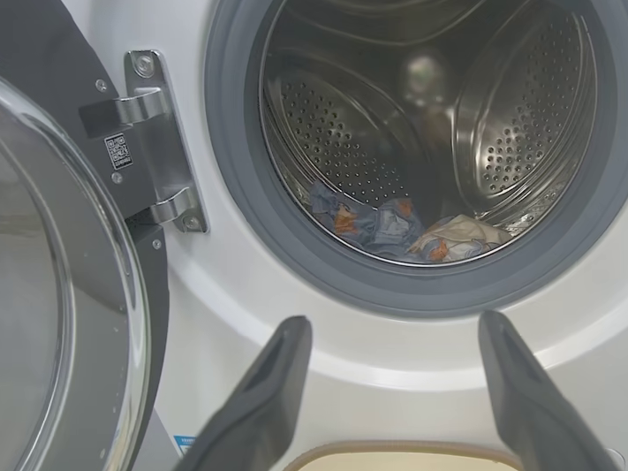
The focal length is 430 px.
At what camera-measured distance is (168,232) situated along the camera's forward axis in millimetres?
399

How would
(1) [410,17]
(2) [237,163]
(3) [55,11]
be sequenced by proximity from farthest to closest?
(1) [410,17], (2) [237,163], (3) [55,11]

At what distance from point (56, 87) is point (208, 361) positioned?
27.5 centimetres

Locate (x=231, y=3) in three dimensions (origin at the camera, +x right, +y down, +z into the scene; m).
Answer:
(-0.052, -0.152, 0.304)

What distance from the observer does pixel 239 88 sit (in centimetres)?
33.1

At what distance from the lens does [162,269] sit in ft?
1.160

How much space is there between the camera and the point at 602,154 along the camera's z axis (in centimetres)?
30.1

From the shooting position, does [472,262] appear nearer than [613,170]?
No

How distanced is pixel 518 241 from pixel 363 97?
35.5 centimetres

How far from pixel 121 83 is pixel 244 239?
0.477 ft

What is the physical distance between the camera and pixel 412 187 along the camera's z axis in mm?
691

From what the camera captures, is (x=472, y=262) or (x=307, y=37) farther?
(x=307, y=37)

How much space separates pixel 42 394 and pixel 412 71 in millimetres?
538

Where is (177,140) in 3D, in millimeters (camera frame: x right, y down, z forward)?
(-100, -71, 356)

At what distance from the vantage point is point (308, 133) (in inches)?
27.85

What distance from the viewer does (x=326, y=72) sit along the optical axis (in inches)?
25.30

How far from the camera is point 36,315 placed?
28.7 centimetres

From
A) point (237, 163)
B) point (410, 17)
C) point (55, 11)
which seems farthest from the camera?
point (410, 17)

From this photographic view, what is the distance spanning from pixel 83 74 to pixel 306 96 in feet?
1.403

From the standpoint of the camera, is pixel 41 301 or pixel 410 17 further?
pixel 410 17

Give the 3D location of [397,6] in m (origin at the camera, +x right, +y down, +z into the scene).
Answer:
(0.108, -0.297, 0.557)

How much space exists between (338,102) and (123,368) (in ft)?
1.706

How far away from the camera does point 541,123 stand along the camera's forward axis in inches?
24.17
